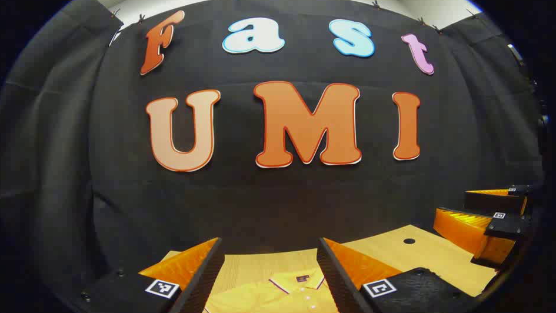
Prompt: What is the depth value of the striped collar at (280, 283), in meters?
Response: 0.444

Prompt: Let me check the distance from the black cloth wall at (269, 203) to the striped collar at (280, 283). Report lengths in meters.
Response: 0.321

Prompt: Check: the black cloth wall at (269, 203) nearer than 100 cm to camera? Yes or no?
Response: Yes.

